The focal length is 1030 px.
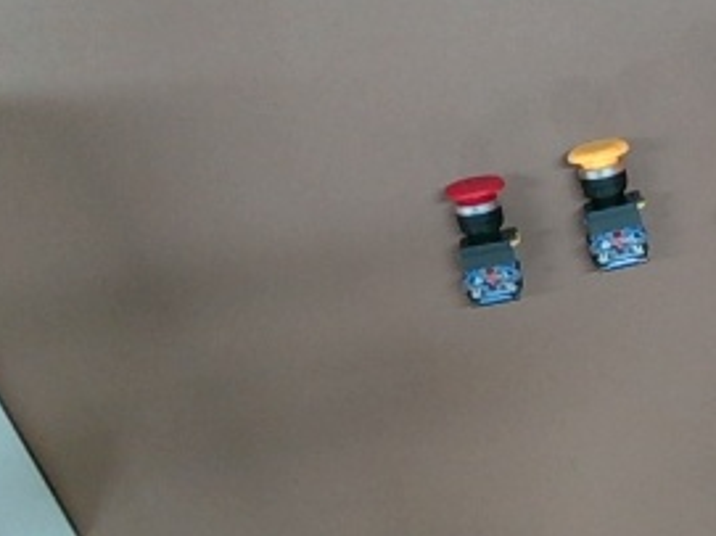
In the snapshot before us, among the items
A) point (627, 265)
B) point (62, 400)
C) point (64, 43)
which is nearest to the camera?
point (627, 265)

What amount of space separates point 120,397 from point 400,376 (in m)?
0.191

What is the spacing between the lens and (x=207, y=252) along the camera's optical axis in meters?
0.689

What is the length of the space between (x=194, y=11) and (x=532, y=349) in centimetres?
30.6

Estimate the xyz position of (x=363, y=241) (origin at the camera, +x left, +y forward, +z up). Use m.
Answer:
(-0.005, 0.671, 0.018)

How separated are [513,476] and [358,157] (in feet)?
0.790

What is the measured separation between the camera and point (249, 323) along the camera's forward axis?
2.287ft

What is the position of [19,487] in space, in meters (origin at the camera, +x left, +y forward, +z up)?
(0.220, 0.720, -0.144)

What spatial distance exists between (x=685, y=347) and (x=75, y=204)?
0.410 metres

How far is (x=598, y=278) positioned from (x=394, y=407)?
162mm

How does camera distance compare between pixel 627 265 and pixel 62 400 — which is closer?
pixel 627 265

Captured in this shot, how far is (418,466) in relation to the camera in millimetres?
705

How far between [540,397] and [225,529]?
9.40 inches

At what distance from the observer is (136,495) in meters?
0.742

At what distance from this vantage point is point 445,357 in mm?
683

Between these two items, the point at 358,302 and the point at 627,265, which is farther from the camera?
the point at 358,302

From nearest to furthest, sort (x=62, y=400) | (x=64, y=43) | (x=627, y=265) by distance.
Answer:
(x=627, y=265), (x=64, y=43), (x=62, y=400)

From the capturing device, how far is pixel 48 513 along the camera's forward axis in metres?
0.735

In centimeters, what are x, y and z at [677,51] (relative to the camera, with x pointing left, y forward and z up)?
(-19.8, 61.0, 13.4)

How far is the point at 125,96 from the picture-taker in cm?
67.1

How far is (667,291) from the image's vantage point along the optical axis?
0.649m

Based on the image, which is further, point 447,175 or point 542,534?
point 542,534

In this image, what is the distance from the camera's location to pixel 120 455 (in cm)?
73.6
